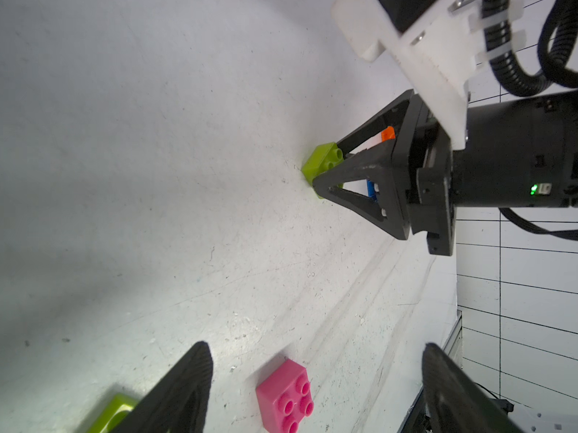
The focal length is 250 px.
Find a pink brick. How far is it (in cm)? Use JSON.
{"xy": [284, 395], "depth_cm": 16.3}
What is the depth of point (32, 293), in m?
0.092
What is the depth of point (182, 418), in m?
0.079
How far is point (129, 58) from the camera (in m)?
0.112
